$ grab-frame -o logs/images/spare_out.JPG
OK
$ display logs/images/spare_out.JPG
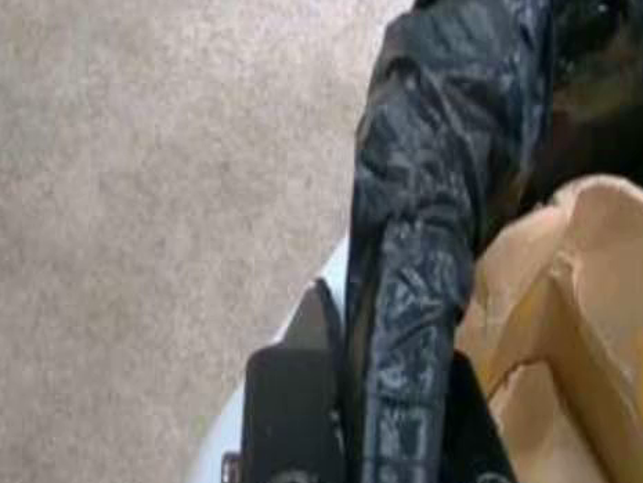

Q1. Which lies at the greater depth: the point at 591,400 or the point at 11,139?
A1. That would be the point at 11,139.

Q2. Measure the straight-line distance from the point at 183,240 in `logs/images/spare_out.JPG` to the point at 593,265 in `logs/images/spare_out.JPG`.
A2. They're about 43.1 centimetres apart.

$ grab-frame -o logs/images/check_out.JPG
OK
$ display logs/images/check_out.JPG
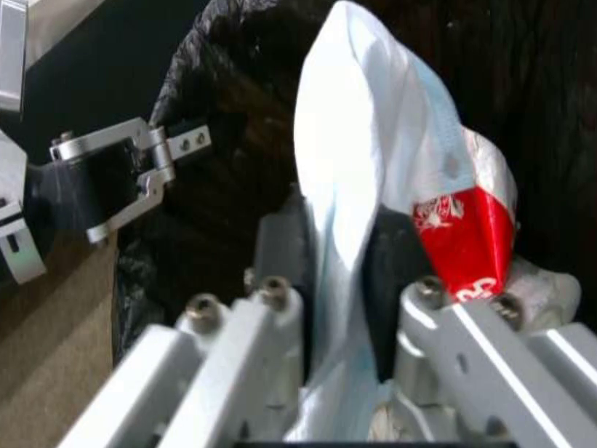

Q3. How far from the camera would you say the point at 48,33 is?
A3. Maybe 46.6 centimetres.

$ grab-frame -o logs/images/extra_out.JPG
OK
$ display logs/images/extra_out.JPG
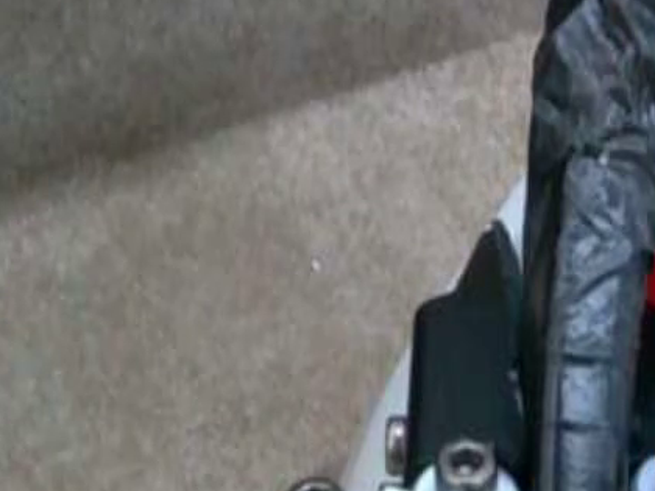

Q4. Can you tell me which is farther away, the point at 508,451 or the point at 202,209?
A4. The point at 202,209, by depth.

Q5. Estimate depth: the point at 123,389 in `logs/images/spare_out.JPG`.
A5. 47.6 centimetres.

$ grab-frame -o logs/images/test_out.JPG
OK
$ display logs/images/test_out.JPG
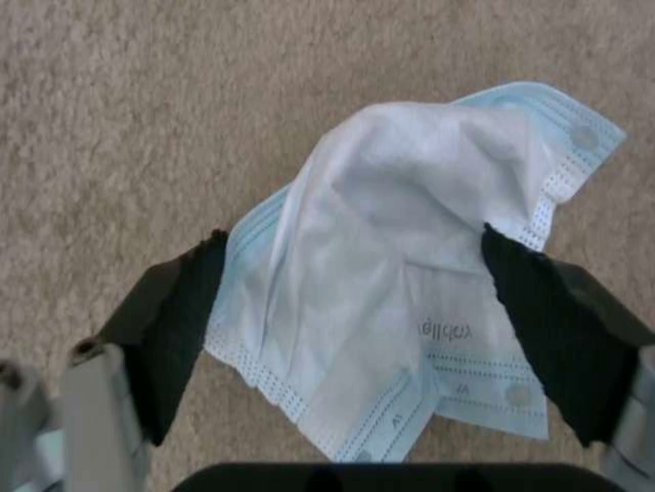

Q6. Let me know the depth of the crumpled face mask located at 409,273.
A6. Looks like 11.8 centimetres.

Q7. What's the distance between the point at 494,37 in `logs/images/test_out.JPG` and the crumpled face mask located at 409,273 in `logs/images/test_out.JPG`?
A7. Straight line: 7.6 centimetres.

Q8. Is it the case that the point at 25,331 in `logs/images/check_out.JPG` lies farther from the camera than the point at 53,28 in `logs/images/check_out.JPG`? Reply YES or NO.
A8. YES

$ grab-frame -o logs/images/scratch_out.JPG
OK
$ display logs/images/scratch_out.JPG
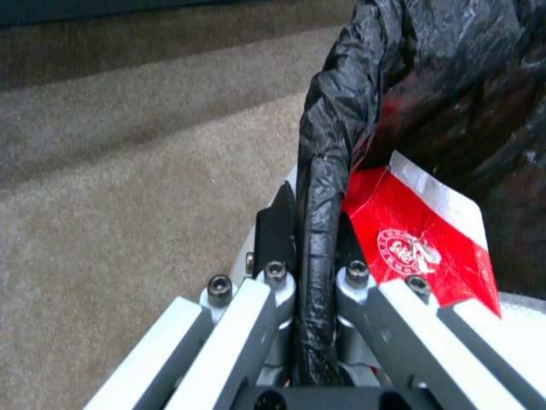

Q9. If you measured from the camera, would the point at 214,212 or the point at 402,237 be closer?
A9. The point at 402,237 is the nearer one.

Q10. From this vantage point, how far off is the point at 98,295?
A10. Close to 36.3 centimetres.

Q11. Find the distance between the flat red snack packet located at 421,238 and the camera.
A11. It's roughly 20.9 centimetres from the lens.

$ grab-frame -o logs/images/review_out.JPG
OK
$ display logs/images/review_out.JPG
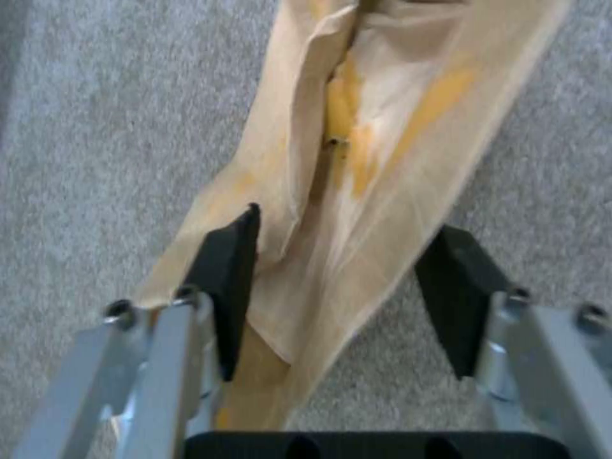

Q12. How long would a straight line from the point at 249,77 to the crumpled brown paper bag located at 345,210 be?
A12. About 8.1 centimetres, straight-line.

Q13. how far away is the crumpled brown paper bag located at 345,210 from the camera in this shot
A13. It's about 13.6 centimetres away.

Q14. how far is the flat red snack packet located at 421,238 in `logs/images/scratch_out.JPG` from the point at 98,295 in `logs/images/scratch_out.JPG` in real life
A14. About 38.0 centimetres apart.

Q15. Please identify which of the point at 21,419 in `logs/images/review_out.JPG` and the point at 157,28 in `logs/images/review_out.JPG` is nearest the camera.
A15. The closer one is the point at 157,28 in `logs/images/review_out.JPG`.

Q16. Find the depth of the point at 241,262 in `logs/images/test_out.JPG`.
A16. Close to 12.1 centimetres.

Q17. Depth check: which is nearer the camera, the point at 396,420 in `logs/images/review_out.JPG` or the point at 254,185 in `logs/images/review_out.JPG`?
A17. Pretty sure it's the point at 396,420 in `logs/images/review_out.JPG`.

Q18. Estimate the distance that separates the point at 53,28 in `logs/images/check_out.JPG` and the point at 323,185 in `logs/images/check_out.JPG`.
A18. I'd say 52.4 centimetres.

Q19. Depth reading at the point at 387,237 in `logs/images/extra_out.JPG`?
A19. Roughly 49.3 centimetres.

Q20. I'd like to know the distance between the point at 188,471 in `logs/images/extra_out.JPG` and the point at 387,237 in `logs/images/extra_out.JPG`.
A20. 16.1 centimetres or so.

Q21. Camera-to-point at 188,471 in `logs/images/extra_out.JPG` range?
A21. It's roughly 42.7 centimetres from the lens.

